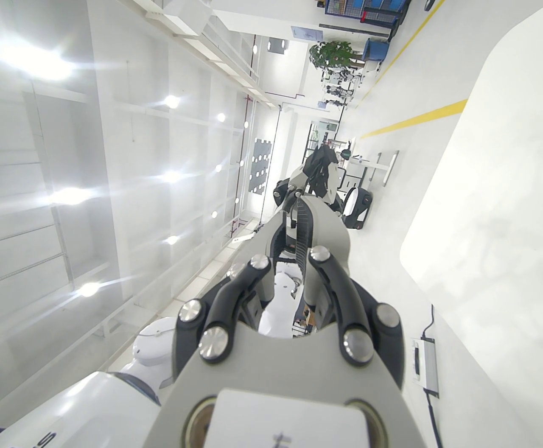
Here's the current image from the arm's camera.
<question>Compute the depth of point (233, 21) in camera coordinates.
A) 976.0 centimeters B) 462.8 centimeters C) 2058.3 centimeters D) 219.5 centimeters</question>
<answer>B)</answer>
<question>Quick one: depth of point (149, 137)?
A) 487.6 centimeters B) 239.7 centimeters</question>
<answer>A)</answer>
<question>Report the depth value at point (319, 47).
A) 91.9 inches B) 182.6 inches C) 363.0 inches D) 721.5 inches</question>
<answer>B)</answer>
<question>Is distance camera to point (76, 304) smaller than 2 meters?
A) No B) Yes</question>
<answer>A)</answer>
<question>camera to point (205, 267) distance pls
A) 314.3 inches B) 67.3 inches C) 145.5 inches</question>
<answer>A)</answer>
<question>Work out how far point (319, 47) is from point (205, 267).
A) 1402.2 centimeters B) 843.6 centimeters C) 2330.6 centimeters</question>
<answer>B)</answer>
